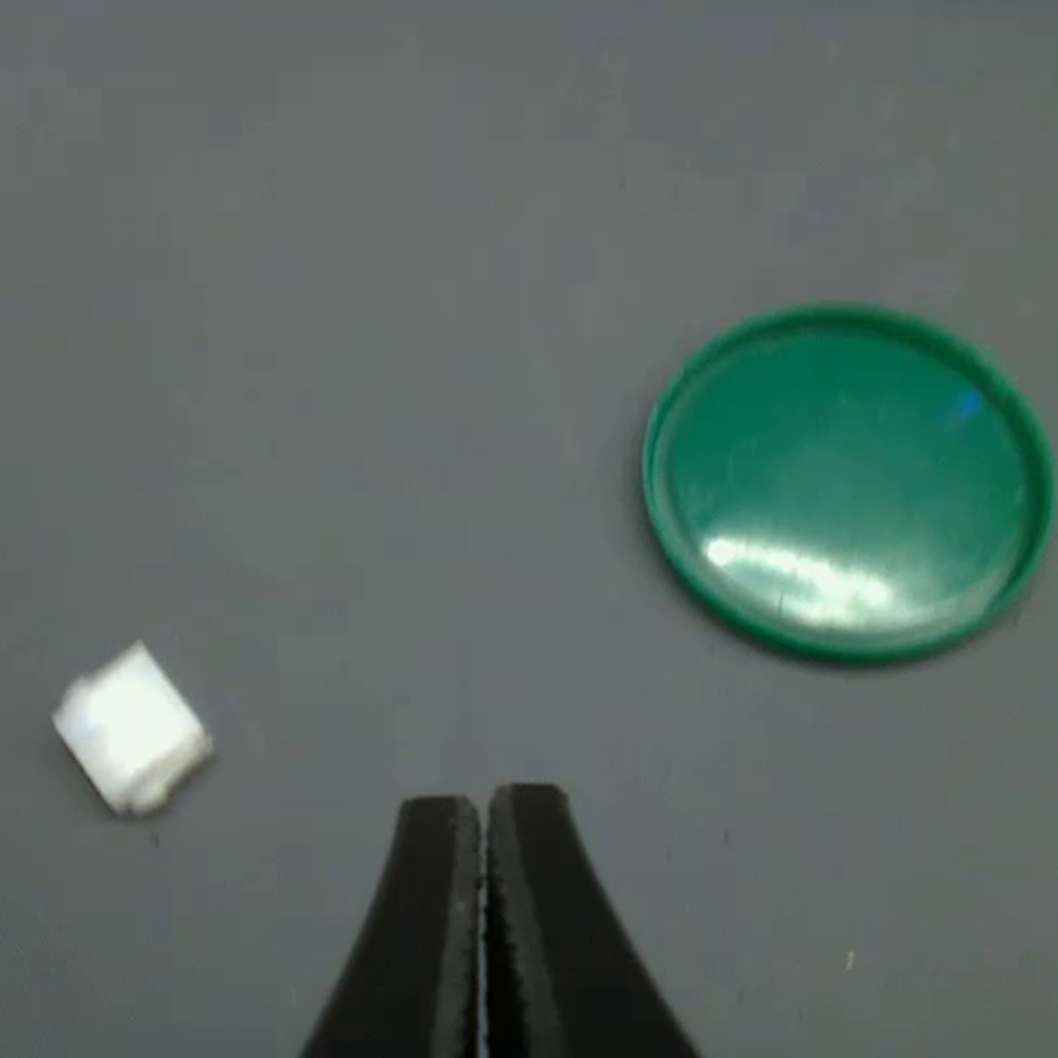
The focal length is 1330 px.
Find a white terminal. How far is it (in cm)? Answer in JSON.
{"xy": [133, 728], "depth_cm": 27.6}
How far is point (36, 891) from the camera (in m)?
0.275
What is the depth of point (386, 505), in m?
0.309
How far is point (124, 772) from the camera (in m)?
0.272
